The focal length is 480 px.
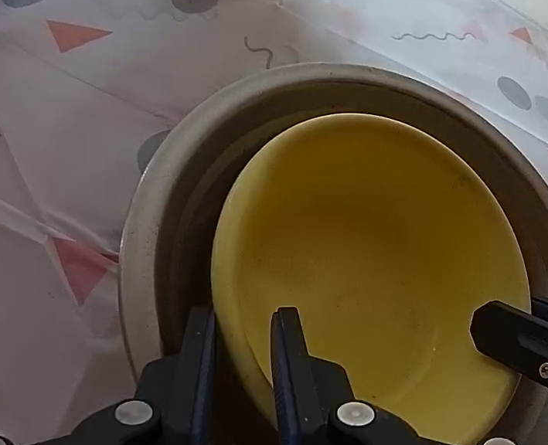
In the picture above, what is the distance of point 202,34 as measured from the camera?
24.2 cm

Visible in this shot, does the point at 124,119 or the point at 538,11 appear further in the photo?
the point at 538,11

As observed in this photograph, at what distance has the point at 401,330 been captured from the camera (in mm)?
169

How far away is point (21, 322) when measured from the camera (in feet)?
0.496

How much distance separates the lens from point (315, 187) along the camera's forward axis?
0.167 m

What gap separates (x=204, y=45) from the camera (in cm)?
23.8

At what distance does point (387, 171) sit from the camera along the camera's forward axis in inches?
6.60

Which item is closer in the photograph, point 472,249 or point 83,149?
point 472,249

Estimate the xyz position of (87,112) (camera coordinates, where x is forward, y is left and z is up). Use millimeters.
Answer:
(200, 84, 50)

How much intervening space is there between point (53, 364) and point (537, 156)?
0.292m

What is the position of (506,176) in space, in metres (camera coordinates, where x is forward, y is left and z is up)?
(0.180, -0.097, 0.018)

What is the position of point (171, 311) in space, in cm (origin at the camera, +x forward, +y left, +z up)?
(12.7, 2.8, -2.5)

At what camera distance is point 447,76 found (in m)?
0.284

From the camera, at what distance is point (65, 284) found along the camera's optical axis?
0.162 metres

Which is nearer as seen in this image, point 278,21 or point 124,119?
point 124,119

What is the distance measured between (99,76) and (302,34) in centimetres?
12.1

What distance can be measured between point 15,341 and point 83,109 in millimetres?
108

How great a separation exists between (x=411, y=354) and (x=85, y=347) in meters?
0.117

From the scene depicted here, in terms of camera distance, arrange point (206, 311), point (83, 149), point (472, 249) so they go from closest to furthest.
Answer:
point (206, 311) < point (472, 249) < point (83, 149)

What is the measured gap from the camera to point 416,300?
174mm

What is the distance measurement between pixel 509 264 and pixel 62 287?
6.43 inches

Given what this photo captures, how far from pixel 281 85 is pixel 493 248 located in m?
0.098

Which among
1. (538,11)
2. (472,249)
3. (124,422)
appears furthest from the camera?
(538,11)
